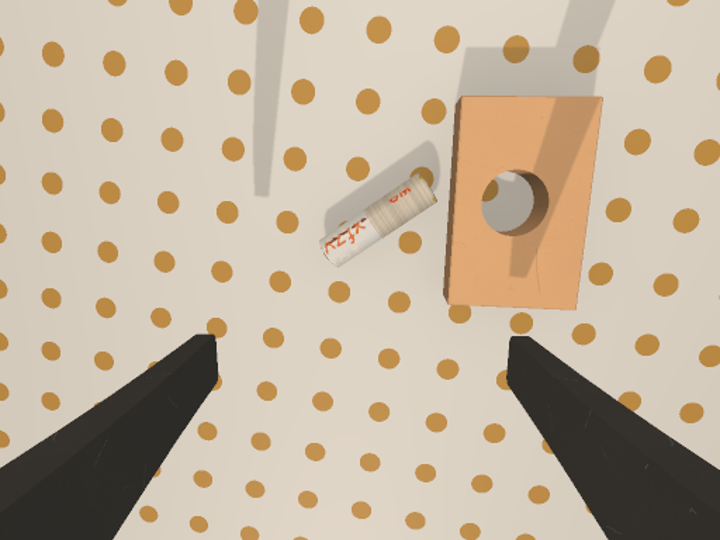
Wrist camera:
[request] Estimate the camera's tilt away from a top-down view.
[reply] Approximately 12°
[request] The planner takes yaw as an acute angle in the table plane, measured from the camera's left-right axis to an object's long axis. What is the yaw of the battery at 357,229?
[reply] Approximately 34°
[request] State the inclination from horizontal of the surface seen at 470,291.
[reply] Approximately 0°
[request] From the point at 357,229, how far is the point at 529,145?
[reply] Approximately 0.072 m
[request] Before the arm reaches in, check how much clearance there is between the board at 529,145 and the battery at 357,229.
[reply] Approximately 0.006 m
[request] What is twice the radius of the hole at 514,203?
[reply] Approximately 0.025 m
